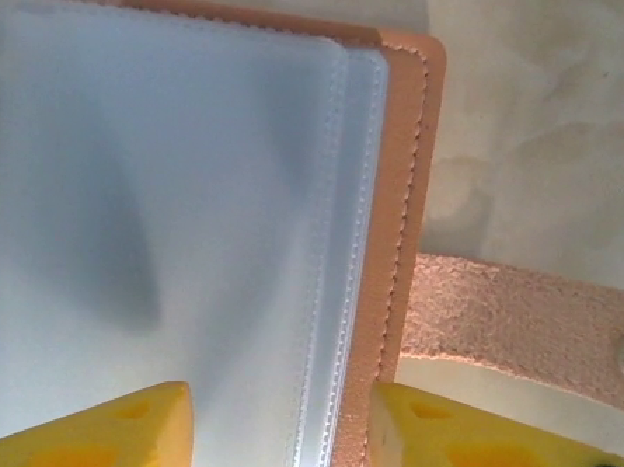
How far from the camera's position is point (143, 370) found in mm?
102

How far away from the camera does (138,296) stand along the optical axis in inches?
3.87

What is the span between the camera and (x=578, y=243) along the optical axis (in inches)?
4.68

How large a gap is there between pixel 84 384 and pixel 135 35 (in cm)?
6.3

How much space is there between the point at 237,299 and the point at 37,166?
0.04 meters

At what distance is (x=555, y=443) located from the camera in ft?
0.24

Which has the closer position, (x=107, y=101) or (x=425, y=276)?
(x=107, y=101)

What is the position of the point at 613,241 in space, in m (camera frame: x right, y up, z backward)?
(0.064, -0.002, -0.120)

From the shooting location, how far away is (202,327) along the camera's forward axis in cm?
10.1

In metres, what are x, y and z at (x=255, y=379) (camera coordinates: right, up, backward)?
(-0.011, -0.028, -0.106)

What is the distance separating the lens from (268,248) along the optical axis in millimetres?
100

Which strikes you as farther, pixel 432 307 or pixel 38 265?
pixel 432 307

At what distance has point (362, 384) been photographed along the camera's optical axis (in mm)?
110

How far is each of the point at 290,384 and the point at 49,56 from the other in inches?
2.87

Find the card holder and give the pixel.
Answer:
[398, 211]

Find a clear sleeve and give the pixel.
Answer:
[153,223]

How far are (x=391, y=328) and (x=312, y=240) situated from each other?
0.03m

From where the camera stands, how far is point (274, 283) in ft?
0.33
